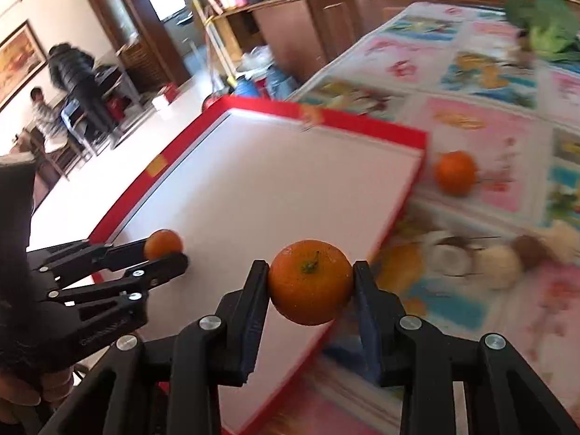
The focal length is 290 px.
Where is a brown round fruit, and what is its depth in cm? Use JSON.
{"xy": [309, 279], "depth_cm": 10.3}
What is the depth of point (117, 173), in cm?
217.3
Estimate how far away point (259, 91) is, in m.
1.672
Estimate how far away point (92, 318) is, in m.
0.107
